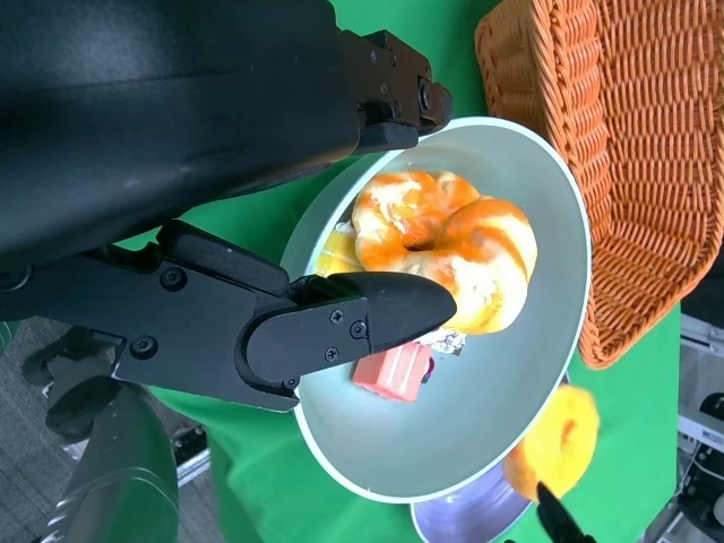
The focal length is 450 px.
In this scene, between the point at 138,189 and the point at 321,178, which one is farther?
the point at 321,178

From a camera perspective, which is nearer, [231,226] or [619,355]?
[231,226]

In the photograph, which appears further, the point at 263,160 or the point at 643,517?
the point at 643,517

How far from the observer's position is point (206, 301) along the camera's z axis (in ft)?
0.287

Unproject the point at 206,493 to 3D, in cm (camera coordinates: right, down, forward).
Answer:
(-36.7, 49.7, 98.8)

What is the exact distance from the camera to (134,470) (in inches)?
16.64

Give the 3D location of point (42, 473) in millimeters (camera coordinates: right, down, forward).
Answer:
(-638, 391, 853)

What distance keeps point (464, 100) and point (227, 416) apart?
260 mm

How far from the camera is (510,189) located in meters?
0.263

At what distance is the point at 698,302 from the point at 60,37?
3.951ft

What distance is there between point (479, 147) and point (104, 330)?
7.80 inches

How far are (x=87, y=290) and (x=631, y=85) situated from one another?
16.47 inches

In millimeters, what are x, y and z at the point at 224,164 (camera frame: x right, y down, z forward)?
(-22, -16, 65)

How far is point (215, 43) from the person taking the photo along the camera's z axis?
0.063 m

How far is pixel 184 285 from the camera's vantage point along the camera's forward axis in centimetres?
8.5

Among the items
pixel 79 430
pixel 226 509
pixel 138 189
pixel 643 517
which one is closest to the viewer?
pixel 138 189

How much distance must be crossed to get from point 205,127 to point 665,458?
0.843m

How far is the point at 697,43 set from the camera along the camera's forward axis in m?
0.322

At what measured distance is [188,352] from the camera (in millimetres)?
87

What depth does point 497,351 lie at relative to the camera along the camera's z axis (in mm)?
327

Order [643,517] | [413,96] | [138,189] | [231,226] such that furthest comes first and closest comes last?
[643,517]
[231,226]
[413,96]
[138,189]

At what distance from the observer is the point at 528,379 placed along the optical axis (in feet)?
1.024

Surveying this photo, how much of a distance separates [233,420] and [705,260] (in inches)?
16.14
